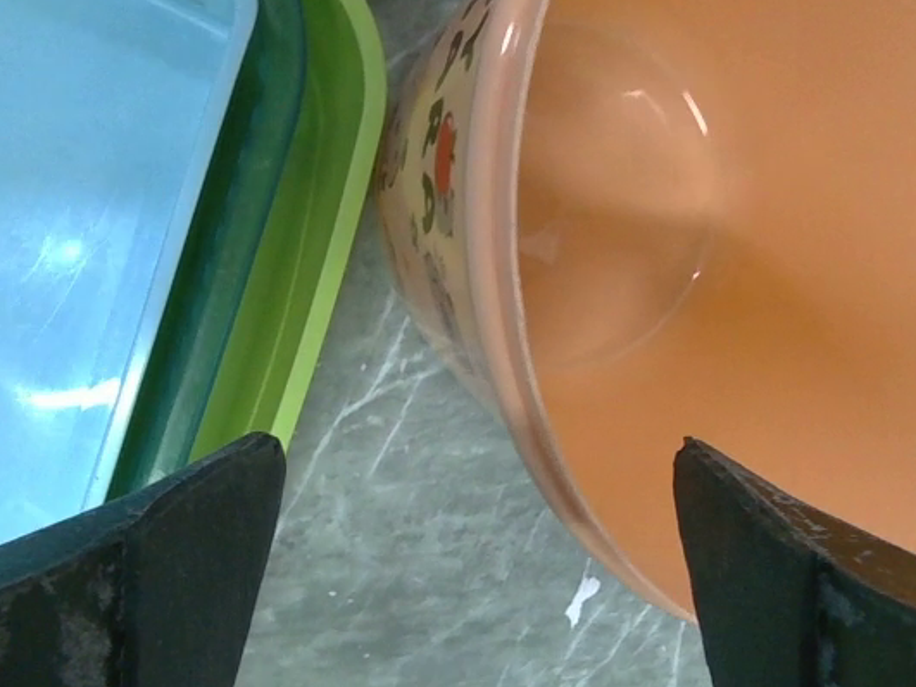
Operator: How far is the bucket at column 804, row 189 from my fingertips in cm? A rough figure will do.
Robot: 28 cm.
